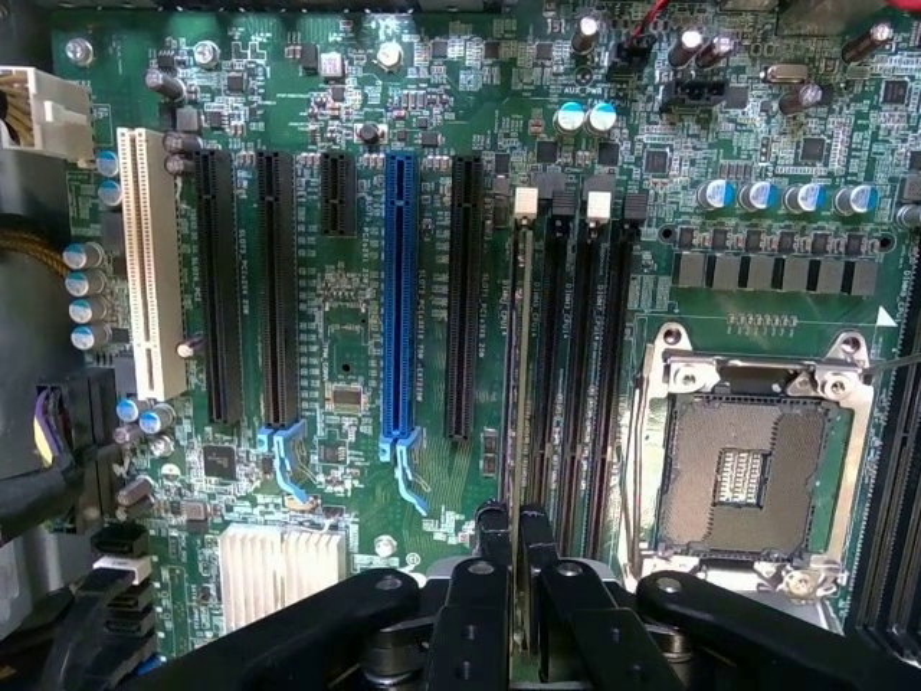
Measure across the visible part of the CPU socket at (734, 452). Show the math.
Real span ≈ 7.7 cm
Endpoints: (628, 437), (857, 470)
Apparent span = sqrt((857 - 628)^2 + (470 - 437)^2) = 231 px
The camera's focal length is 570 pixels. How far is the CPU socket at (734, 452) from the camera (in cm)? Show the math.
Depth = focal length * real span / apparent span = 570 * 7.7 / 231 = 19.0 cm
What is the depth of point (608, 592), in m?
0.10
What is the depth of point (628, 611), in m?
0.09
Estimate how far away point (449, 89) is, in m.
0.17
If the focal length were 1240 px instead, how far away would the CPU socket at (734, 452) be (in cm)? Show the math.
Depth = focal length * real span / apparent span = 1240 * 7.7 / 231 = 41.3 cm
